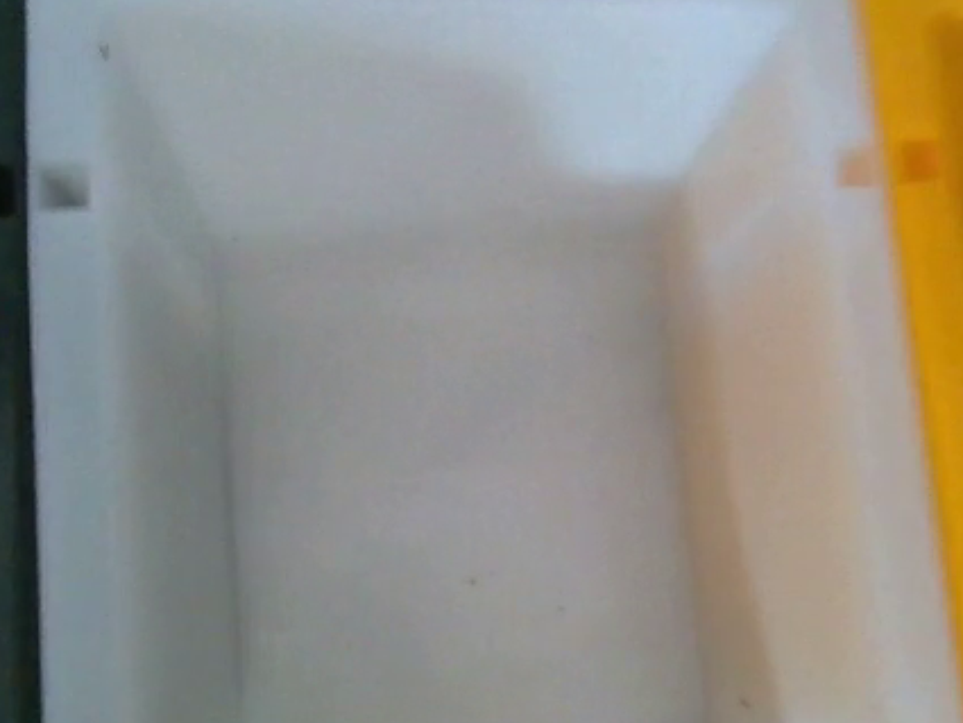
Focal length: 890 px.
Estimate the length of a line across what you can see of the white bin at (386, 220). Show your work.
True size ≈ 11.7 cm
Opposite edges: (37, 406), (907, 380)
Size in the image = √((907 - 37)² + (406 - 380)²) = 870 px
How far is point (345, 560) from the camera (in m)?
0.186
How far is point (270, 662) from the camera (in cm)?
18.1
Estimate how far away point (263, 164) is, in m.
0.161
